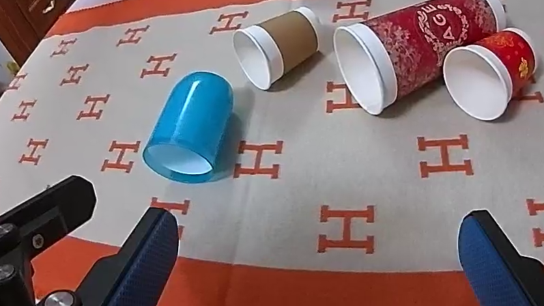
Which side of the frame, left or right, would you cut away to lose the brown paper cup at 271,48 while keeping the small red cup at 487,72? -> Left
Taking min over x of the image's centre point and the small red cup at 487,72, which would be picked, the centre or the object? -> The centre
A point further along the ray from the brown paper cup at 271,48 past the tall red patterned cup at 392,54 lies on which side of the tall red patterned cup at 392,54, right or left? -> Right
